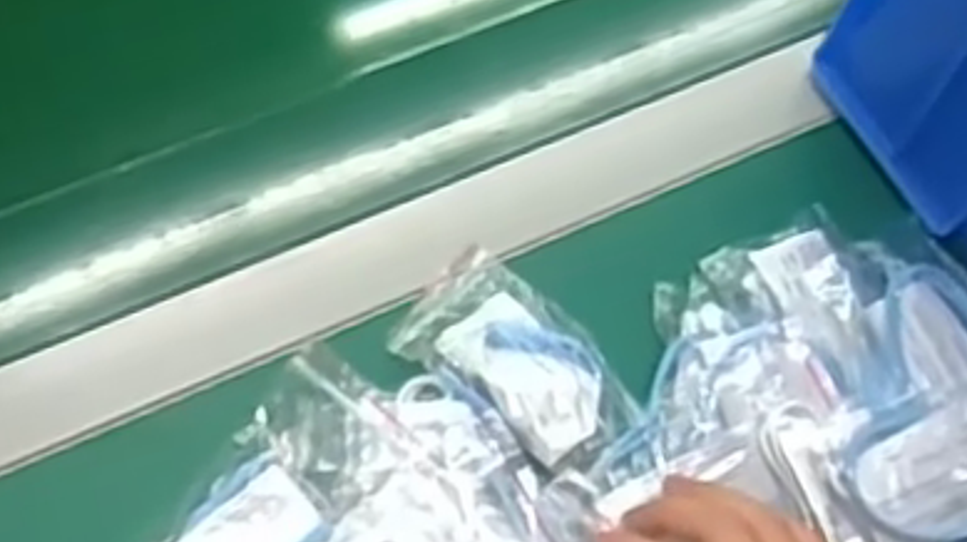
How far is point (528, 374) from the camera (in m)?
0.568
